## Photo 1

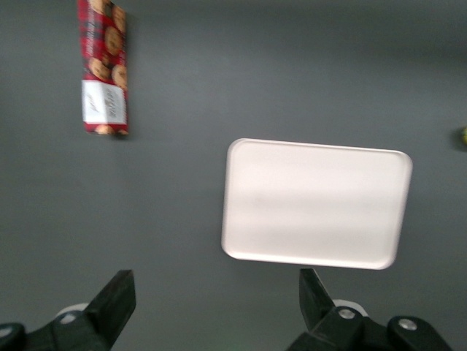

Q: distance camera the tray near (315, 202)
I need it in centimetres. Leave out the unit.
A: 58.7
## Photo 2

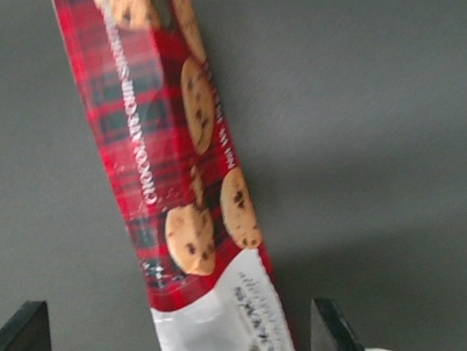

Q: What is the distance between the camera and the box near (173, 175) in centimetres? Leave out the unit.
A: 17.8
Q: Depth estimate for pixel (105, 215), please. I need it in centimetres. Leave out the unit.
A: 26.3
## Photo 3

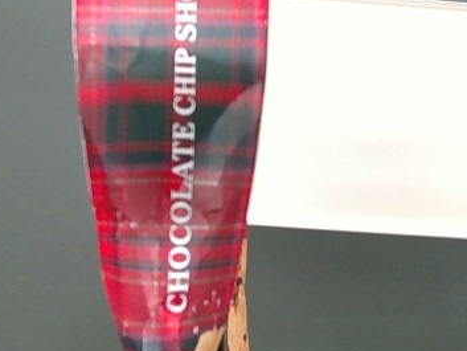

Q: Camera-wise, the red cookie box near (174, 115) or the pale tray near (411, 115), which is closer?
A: red cookie box
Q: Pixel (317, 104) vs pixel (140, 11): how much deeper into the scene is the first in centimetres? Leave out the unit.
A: 46.7
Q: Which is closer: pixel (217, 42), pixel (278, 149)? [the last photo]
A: pixel (217, 42)
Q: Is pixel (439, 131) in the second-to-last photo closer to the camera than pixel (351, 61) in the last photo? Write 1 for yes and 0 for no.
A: 1
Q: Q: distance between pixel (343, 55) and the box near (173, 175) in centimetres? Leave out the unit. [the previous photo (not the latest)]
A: 11.7
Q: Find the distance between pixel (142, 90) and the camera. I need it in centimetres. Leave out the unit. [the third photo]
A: 9.2
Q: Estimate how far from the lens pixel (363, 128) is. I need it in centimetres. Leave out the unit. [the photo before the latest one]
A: 23.8
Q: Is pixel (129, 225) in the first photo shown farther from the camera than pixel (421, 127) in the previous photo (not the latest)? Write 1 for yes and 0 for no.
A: 1
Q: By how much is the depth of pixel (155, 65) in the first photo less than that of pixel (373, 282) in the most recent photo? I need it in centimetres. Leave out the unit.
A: 8.6
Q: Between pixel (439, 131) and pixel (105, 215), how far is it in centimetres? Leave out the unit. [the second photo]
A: 18.8
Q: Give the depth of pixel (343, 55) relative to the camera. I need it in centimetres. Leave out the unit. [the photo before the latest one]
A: 23.5
